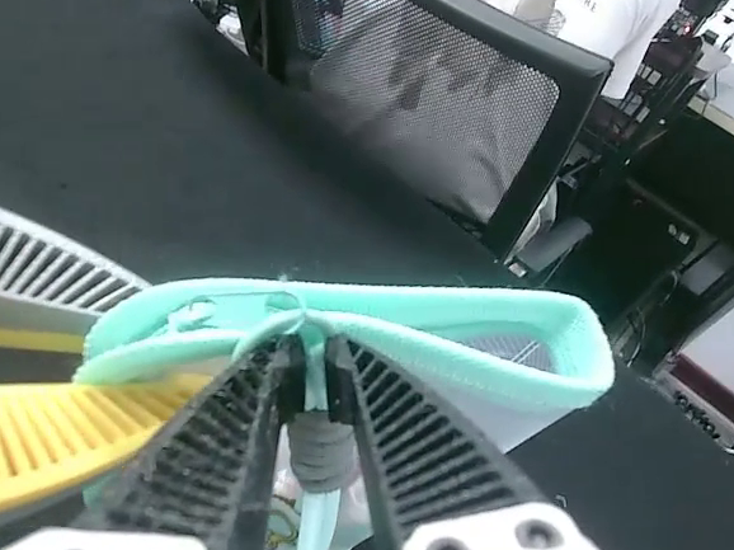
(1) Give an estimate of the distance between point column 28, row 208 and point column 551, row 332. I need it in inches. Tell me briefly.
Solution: The real-world distance between point column 28, row 208 and point column 551, row 332 is approximately 14.0 inches.
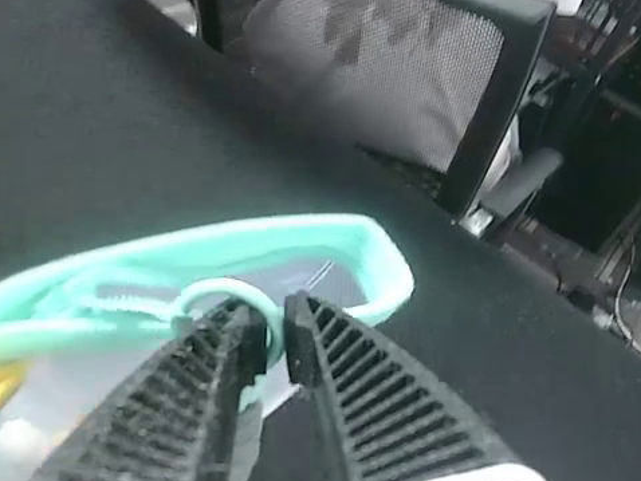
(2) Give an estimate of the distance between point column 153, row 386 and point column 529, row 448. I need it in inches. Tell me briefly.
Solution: The real-world distance between point column 153, row 386 and point column 529, row 448 is approximately 14.0 inches.
